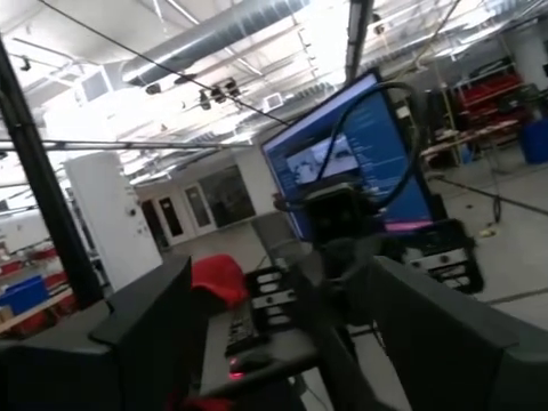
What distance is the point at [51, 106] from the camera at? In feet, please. 11.9
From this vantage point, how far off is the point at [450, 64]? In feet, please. 17.0
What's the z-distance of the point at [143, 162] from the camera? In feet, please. 16.4
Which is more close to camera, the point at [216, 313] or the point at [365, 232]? point at [365, 232]
